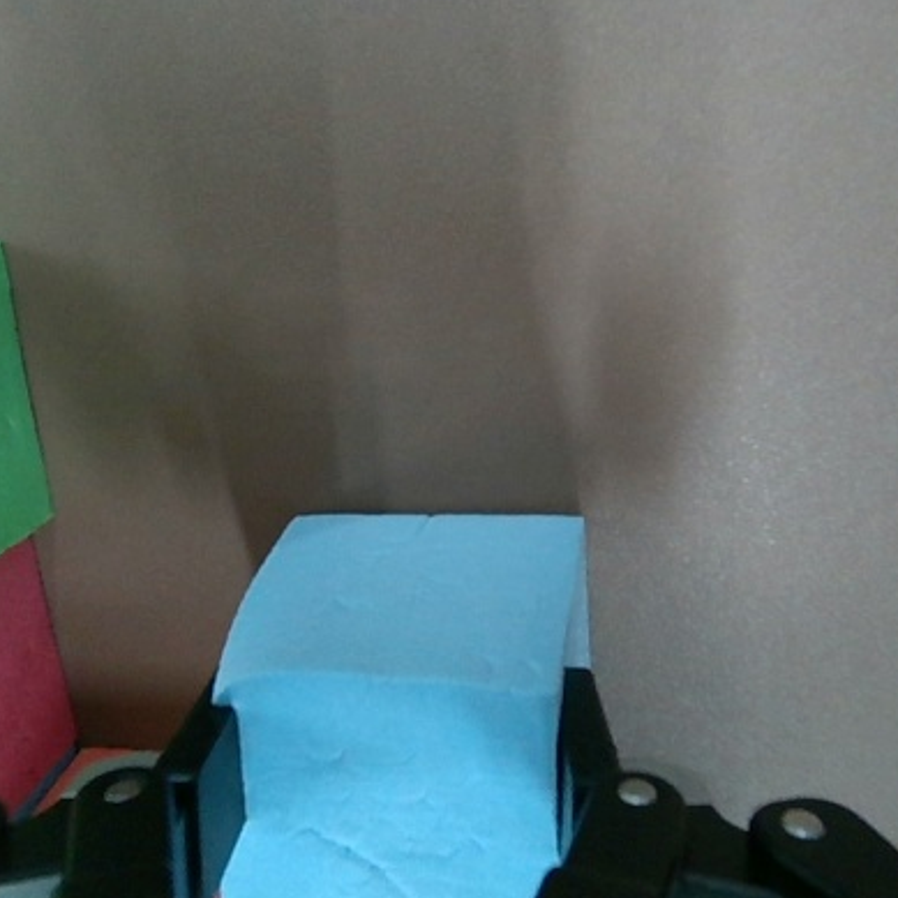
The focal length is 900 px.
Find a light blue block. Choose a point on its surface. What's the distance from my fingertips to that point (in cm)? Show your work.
Where the fingertips would meet: pixel (403, 745), depth ≈ 16.4 cm
Light blue block: pixel (398, 656), depth ≈ 13.3 cm
Forward = object depth − fingertip depth = 13.3 − 16.4 = -3.1 cm
Right of the fingertips ≈ 0.1 cm
Down from the fingertips ≈ -2.5 cm
Distance = √(forward² + right² + down²) = √((-3.1)² + 0.1² + (-2.5)²) = 4.0 cm
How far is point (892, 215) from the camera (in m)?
0.16
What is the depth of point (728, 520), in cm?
17.9
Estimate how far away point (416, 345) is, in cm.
17.6
